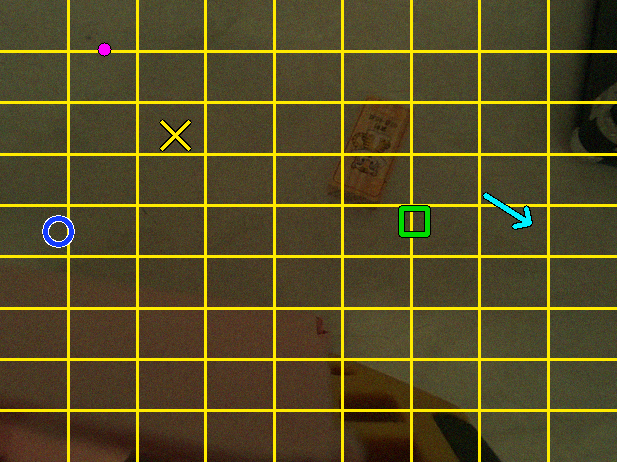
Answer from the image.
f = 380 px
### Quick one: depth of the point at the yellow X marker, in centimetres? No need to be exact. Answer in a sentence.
It's roughly 23 cm from the lens.

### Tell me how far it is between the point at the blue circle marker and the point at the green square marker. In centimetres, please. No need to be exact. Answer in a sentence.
That's roughly 20 cm.

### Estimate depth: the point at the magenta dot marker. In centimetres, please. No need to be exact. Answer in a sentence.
It's roughly 24 cm from the lens.

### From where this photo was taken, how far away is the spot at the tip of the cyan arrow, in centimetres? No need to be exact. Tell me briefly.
About 21 cm from the camera.

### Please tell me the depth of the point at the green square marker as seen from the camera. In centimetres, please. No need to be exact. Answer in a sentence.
The point at the green square marker sits about 21 cm away.

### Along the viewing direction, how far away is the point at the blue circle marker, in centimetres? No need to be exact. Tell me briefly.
Estimated at 21 cm.

